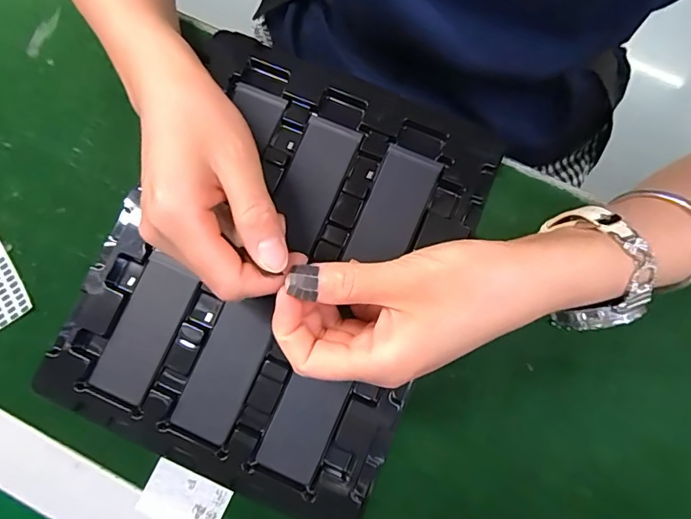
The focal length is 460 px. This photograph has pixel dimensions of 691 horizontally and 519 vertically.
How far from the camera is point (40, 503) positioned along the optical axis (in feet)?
0.91

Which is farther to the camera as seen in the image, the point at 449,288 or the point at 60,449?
the point at 60,449

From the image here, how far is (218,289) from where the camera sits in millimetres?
213

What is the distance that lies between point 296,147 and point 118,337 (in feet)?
0.56

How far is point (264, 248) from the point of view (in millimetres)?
218

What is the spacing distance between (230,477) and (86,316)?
0.448 feet

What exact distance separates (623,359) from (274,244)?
9.31 inches

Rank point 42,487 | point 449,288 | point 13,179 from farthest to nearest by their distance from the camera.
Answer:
1. point 13,179
2. point 42,487
3. point 449,288

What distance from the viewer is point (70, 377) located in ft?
0.92

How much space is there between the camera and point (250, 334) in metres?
0.29

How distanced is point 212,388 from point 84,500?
103 mm

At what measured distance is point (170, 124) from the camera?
0.22 meters

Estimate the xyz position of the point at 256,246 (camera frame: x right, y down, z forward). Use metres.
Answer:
(-0.042, -0.006, 0.217)

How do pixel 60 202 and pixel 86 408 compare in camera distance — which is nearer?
pixel 86 408

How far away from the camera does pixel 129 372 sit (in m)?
0.29

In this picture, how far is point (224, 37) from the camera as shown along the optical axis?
1.085 ft

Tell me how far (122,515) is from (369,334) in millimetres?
198

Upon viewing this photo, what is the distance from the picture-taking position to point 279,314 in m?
0.23

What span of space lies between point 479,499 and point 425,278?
0.16 m

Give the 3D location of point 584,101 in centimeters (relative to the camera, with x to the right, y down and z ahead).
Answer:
(19.0, -12.6, 38.5)

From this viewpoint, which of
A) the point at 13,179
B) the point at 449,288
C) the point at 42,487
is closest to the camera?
the point at 449,288

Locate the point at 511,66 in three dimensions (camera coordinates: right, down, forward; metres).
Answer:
(0.114, -0.133, 0.330)
